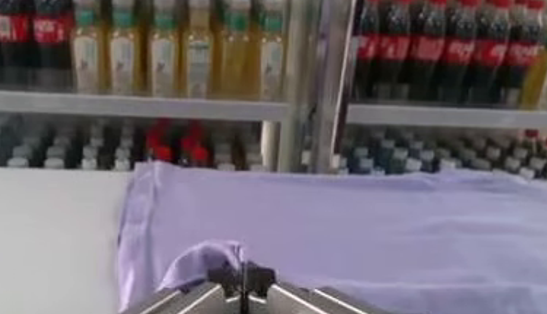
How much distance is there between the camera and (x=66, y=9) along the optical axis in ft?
2.820

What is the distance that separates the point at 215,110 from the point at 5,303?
718mm

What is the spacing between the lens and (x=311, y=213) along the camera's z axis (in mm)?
398

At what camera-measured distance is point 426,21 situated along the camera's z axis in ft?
3.355

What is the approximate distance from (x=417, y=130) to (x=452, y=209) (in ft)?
3.086

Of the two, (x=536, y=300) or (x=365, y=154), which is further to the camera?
(x=365, y=154)

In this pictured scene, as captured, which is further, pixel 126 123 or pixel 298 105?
pixel 126 123

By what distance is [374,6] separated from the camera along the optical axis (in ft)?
3.232

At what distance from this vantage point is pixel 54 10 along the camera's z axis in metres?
0.847

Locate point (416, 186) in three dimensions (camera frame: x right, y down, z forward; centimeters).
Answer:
(13.2, 2.7, 47.3)

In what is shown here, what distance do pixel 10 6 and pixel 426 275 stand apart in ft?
2.742

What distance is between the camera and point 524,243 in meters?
0.401

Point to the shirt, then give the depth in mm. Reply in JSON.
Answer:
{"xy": [429, 247], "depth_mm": 375}

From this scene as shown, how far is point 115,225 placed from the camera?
13.45 inches

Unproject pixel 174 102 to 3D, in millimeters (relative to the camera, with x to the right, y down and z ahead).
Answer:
(-196, -106, 928)

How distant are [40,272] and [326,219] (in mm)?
217

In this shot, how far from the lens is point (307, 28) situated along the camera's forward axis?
907mm

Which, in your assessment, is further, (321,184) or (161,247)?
(321,184)
